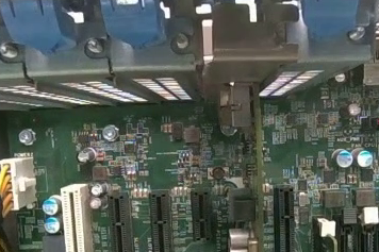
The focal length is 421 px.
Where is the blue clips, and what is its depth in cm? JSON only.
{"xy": [134, 17], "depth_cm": 8.4}
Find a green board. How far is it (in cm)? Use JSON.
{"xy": [145, 156], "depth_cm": 21.0}
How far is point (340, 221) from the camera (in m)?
0.202
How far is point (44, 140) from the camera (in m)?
0.209
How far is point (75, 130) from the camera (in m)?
0.209
